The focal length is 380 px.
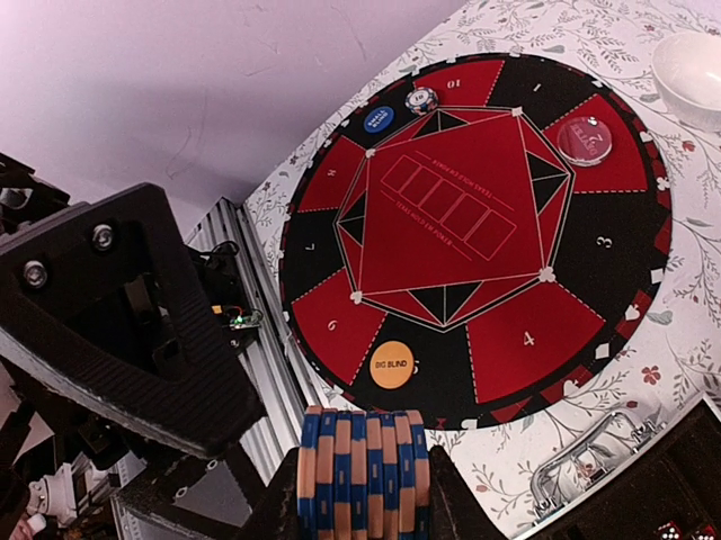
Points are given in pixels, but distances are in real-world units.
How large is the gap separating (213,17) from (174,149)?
0.232 m

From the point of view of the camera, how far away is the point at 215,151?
2.025 feet

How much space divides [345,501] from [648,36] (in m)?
0.565

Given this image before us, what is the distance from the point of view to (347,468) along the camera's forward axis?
0.217ft

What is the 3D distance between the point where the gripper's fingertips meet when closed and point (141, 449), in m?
0.112

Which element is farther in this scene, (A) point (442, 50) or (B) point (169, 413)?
(A) point (442, 50)

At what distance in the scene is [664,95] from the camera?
0.260 m

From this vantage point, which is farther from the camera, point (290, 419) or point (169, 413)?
point (290, 419)

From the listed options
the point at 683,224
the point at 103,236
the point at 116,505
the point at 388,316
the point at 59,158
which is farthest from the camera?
the point at 116,505

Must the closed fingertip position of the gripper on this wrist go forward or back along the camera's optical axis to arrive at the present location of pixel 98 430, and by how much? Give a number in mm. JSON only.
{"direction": "forward", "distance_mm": 32}

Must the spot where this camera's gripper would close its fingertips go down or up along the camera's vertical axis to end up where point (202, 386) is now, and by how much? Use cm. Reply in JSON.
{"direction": "up", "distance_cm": 3.0}

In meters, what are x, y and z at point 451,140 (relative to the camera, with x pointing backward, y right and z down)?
(-0.439, 0.107, -0.155)

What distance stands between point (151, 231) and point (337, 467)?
0.234 ft

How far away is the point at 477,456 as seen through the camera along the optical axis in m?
0.301

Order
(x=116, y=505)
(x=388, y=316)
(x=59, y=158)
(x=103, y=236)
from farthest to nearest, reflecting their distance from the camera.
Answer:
1. (x=116, y=505)
2. (x=59, y=158)
3. (x=388, y=316)
4. (x=103, y=236)

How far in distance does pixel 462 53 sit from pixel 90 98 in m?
0.574

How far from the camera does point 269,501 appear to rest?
0.207 ft

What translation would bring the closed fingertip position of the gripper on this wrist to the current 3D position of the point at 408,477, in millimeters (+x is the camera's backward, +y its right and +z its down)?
(26, 8, -11)

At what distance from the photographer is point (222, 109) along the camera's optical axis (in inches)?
22.49

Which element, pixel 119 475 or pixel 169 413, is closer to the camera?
pixel 169 413

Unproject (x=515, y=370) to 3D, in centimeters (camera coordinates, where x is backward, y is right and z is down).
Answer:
(-31.0, 13.4, 9.0)

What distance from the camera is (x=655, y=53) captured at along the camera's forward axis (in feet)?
0.860

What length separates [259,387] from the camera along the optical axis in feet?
1.528

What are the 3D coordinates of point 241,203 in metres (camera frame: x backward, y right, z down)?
(-0.712, -0.233, -0.126)

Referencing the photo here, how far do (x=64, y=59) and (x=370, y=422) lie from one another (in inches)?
25.55

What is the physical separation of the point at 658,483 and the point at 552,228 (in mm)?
249

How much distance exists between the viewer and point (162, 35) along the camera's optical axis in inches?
17.51
